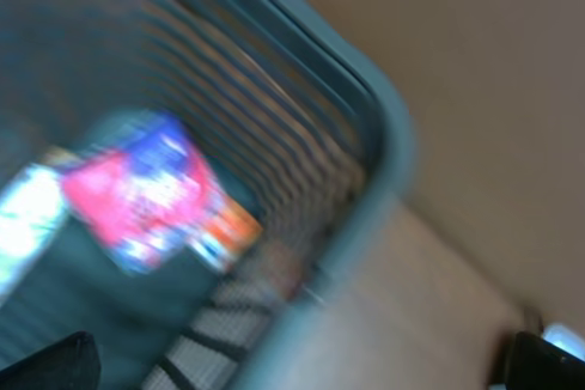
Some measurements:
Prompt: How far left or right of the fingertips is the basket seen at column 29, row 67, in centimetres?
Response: 22.1 centimetres to the left.

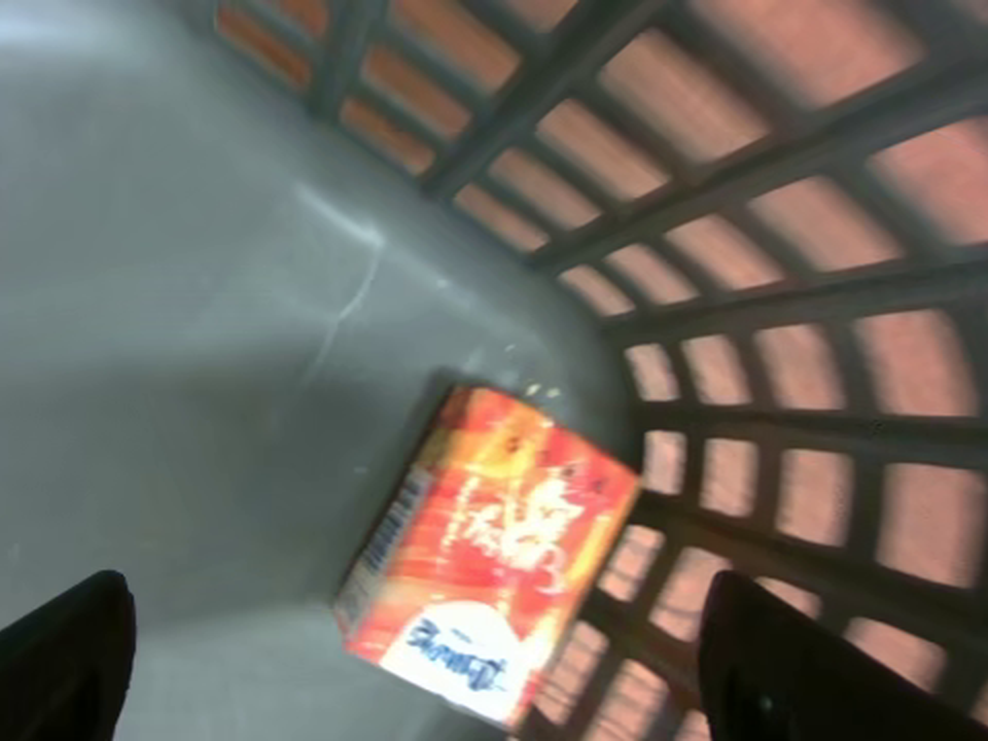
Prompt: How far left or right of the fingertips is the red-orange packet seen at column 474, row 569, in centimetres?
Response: 1.8 centimetres to the right.

